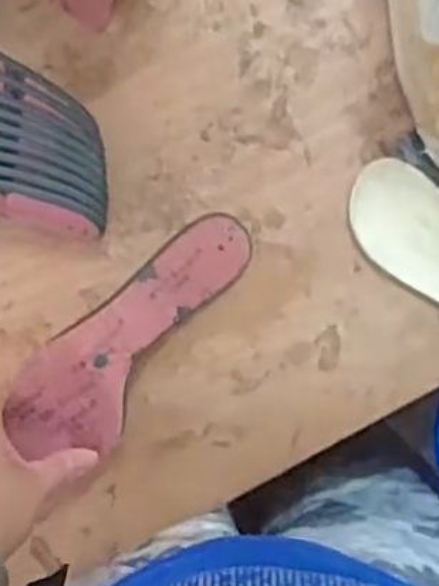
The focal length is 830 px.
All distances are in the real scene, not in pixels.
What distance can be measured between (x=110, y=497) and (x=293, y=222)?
0.829 feet

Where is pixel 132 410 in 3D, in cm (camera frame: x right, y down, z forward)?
(-6.7, 9.0, 63.7)

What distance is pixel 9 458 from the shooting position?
560 millimetres

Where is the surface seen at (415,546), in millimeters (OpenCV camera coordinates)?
(133, 173, 576)

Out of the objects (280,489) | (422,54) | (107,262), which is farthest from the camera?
(280,489)

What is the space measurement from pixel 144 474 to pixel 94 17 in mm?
345

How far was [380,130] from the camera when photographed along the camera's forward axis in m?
0.613

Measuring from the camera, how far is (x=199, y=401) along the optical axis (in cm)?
62.8

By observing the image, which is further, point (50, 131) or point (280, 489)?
point (280, 489)

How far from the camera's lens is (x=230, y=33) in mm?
610

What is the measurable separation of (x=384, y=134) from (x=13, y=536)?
38.1 centimetres

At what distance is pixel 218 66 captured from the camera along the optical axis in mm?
612

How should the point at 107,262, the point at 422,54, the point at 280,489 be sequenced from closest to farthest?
the point at 422,54 → the point at 107,262 → the point at 280,489

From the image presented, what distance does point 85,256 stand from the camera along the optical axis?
0.622 meters

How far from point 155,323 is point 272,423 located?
0.119 meters

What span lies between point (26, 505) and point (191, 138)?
0.285 metres

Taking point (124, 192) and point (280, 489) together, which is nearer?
point (124, 192)

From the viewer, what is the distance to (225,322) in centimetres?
62.7

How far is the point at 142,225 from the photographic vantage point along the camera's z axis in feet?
2.042

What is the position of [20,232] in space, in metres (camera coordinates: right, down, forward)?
(-0.151, -0.046, 0.622)

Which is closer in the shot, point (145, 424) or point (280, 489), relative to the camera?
point (145, 424)

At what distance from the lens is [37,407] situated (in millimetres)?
598

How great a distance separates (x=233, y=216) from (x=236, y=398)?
0.450ft
